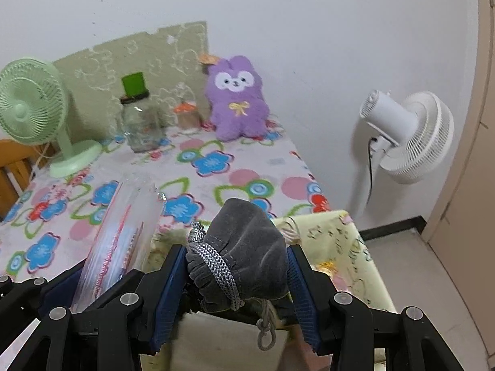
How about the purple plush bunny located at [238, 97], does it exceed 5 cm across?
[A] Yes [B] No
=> A
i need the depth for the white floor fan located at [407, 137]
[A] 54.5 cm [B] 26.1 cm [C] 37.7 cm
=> A
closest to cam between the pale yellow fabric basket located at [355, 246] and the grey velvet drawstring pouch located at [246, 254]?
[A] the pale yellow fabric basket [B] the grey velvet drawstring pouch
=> B
